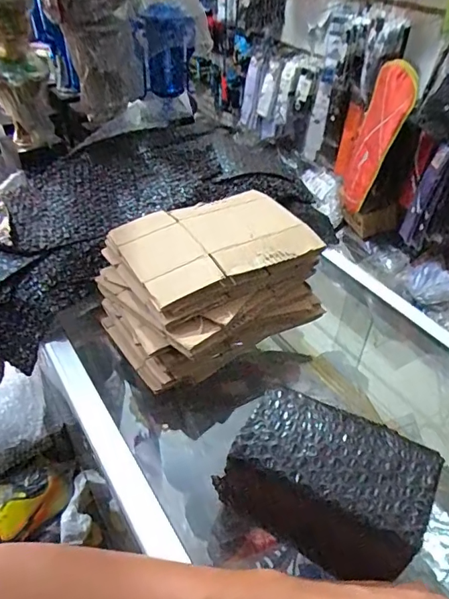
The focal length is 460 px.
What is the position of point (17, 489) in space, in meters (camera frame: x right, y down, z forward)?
(-0.440, 0.403, 0.962)

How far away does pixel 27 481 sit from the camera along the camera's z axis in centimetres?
96.8

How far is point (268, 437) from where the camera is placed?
0.35m

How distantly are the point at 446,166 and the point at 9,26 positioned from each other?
1593 millimetres

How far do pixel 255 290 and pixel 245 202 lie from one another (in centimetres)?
14.7

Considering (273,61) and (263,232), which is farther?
(273,61)

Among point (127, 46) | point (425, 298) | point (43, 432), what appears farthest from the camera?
point (425, 298)

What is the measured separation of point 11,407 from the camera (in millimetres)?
956

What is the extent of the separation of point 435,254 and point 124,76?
1655mm

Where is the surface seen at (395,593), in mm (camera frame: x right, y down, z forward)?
(114, 196, 296)

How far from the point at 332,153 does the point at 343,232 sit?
0.42 meters

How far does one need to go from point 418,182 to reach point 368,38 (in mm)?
666

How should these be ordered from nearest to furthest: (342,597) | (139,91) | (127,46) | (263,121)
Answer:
(342,597) < (127,46) < (139,91) < (263,121)

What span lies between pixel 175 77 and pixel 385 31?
1552mm

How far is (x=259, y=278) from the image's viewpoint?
496 mm

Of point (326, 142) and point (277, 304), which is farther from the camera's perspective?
point (326, 142)

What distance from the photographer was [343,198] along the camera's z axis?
2.30 metres

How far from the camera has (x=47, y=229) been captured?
61.1 cm

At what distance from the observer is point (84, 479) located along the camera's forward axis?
1013 mm

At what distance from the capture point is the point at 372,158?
2.06 m

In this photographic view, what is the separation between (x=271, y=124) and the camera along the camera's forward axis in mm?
2656

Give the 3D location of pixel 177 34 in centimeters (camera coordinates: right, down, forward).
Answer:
(-7.6, -42.5, 78.1)

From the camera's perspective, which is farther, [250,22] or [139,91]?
[250,22]
